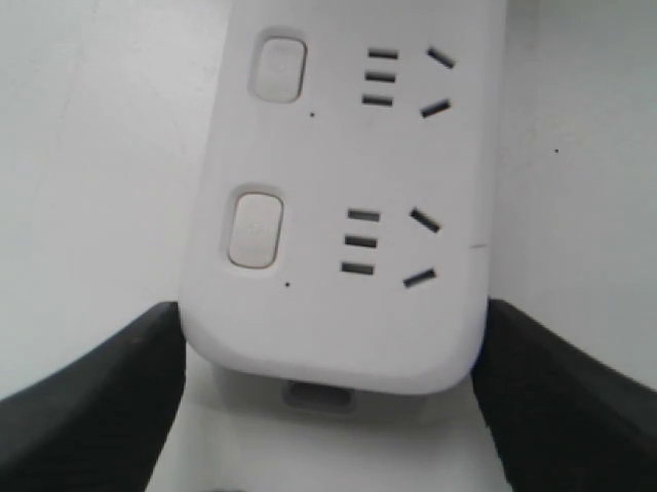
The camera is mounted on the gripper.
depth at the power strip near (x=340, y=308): 10.7 centimeters
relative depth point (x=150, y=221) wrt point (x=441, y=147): 3.7 centimeters
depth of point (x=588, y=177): 15.2 centimeters
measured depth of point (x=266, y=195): 11.4 centimeters
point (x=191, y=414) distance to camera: 13.7 centimeters
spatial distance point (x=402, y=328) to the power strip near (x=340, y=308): 1.4 centimeters
